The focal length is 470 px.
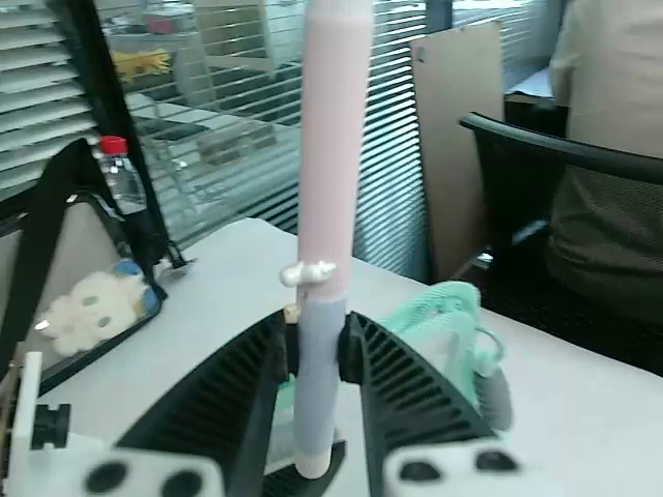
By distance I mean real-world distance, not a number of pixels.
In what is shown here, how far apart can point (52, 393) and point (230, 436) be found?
0.595 meters

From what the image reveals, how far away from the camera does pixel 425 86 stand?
119.8 centimetres

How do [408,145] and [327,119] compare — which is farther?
[408,145]

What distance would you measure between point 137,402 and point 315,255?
0.517 metres

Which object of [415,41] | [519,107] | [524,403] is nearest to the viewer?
[524,403]

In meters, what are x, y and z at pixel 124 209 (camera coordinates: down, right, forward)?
(-0.054, -0.302, 0.647)

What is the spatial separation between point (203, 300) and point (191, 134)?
342 millimetres

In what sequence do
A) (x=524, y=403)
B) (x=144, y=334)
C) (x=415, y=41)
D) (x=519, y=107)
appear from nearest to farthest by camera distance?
(x=524, y=403) < (x=144, y=334) < (x=415, y=41) < (x=519, y=107)

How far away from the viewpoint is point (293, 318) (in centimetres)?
12.2

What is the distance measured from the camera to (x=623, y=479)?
41.4 centimetres

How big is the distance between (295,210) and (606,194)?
63.6 cm

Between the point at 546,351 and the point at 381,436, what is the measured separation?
52.8 centimetres

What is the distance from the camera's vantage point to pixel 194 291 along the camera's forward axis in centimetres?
72.0

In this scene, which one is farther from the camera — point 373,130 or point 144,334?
point 373,130

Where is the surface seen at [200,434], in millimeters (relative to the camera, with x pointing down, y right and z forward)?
(33, -25, 84)

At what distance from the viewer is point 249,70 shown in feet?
2.934

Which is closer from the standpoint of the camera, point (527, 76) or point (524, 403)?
point (524, 403)

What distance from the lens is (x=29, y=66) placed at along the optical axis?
0.616 metres

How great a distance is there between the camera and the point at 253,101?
0.925 meters

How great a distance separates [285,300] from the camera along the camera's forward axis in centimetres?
67.9

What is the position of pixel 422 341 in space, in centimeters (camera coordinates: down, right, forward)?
(4.0, 3.4, 20.3)

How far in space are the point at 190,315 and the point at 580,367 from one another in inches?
19.98

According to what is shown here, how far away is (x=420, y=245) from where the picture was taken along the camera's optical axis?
1.418 metres
